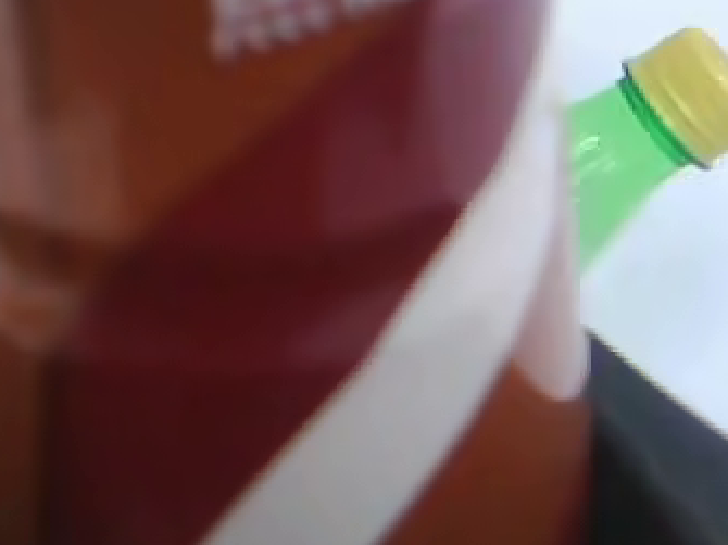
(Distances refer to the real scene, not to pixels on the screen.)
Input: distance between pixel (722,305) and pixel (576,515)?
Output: My estimate is 27.0cm.
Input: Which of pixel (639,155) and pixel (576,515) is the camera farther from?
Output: My answer is pixel (639,155).
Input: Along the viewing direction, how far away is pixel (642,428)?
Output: Close to 9.2cm.
